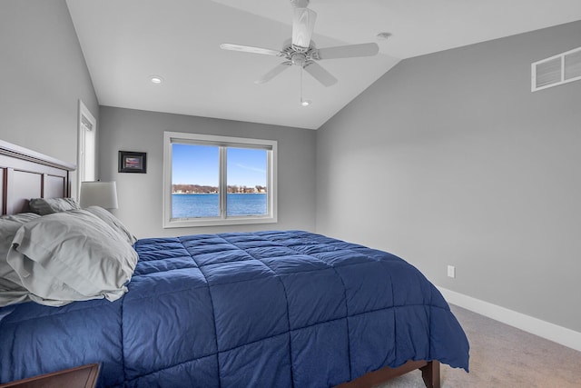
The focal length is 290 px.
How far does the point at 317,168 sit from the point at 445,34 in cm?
292

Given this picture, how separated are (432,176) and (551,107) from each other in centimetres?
117

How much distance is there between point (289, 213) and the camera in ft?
16.7

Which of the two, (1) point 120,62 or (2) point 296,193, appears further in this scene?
(2) point 296,193

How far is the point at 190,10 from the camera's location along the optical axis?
2596 millimetres

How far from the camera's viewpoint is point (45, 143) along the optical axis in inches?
83.6

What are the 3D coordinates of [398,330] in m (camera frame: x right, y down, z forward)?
(0.60, 0.76, 1.62)

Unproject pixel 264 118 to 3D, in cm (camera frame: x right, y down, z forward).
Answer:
(-41, -121, 469)

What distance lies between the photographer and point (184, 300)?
124cm

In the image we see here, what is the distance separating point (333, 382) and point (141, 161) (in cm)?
374

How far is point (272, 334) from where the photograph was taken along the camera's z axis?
1.34 m

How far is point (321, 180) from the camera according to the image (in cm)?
519

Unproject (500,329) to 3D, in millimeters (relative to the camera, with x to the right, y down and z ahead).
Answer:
(1829, 1177, 2545)

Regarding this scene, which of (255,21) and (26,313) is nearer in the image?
(26,313)

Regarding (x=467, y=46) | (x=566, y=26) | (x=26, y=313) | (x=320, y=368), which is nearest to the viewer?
(x=26, y=313)

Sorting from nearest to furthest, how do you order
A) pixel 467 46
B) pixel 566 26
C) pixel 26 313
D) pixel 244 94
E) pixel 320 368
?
1. pixel 26 313
2. pixel 320 368
3. pixel 566 26
4. pixel 467 46
5. pixel 244 94

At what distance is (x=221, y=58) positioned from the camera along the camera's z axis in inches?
128

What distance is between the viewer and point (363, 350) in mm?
1519

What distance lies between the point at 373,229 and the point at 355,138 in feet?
4.54

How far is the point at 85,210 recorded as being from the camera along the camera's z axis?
1812 mm

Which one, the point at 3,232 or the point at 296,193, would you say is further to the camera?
the point at 296,193

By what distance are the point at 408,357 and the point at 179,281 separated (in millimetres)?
1306

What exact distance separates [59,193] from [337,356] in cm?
236
